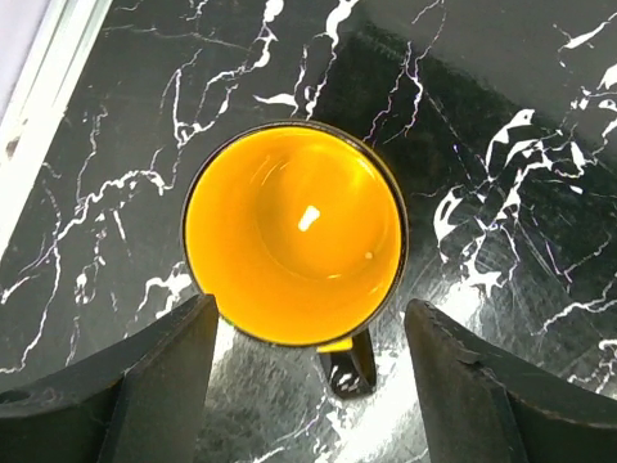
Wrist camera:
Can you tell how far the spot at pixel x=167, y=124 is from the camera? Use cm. 28.3 cm
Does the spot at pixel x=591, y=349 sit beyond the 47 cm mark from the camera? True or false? false
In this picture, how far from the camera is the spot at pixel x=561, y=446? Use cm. 6.2 cm
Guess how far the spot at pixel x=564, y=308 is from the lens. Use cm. 25.7 cm
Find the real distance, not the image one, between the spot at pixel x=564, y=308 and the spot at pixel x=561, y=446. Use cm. 22.1 cm
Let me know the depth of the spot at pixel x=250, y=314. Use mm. 207 mm
